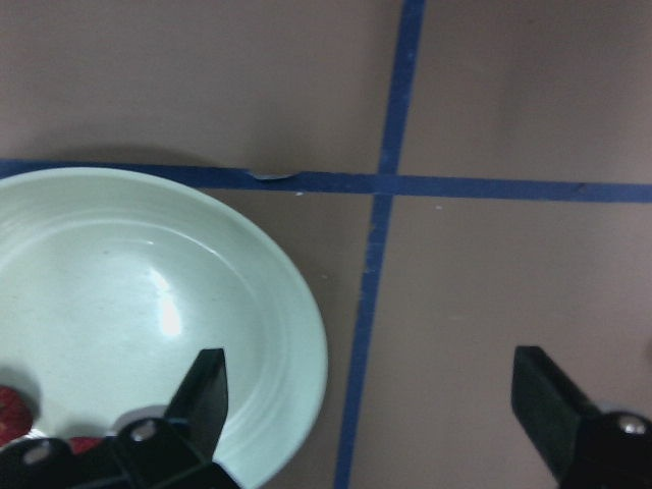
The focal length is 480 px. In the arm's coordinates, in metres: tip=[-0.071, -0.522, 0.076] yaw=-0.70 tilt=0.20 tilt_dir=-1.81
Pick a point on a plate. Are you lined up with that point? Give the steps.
Plate: at (132, 272)
Going straight down, the gripper lands at: (347, 267)
Error right in the image ≈ -0.097 m
Error up in the image ≈ 0.006 m
Image right, in the arm's axes = (cos(yaw), sin(yaw)) = (cos(-0.70), sin(-0.70)) = (0.765, -0.644)
Image up, in the arm's axes = (-sin(yaw), cos(yaw)) = (0.644, 0.765)
Move = error right × image right + error up × image up = -0.097 × (0.765, -0.644) + 0.006 × (0.644, 0.765) = (-0.070, 0.067) m
Goal = tip + move = (-0.071, -0.522) + (-0.070, 0.067) = (-0.141, -0.455) m
Distance to move = √((-0.070)² + 0.067²) = 0.097 m
Lined up (within 0.02 m)? 0.097 ≥ 0.02, so no
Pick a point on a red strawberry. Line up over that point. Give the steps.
Red strawberry: at (16, 418)
Going straight down, the gripper lands at: (347, 267)
Error right in the image ≈ -0.155 m
Error up in the image ≈ -0.056 m
Image right, in the arm's axes = (cos(yaw), sin(yaw)) = (cos(-0.70), sin(-0.70)) = (0.765, -0.644)
Image up, in the arm's axes = (-sin(yaw), cos(yaw)) = (0.644, 0.765)
Move = error right × image right + error up × image up = -0.155 × (0.765, -0.644) + (-0.056) × (0.644, 0.765) = (-0.155, 0.057) m
Goal = tip + move = (-0.071, -0.522) + (-0.155, 0.057) = (-0.226, -0.465) m
Distance to move = √((-0.155)² + 0.057²) = 0.165 m
Lined up to begin with (within 0.02 m)? 0.165 ≥ 0.02, so no
